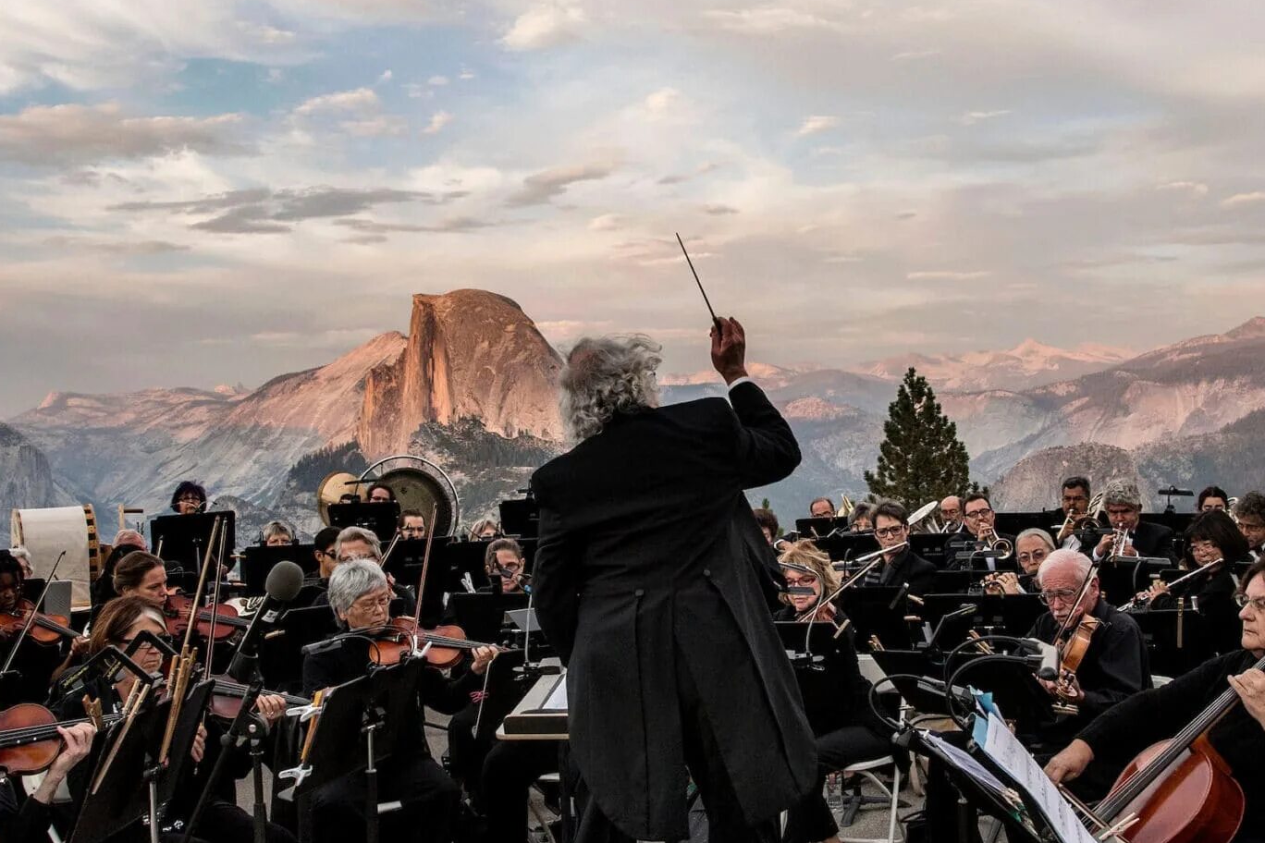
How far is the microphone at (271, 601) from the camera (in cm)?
335.5
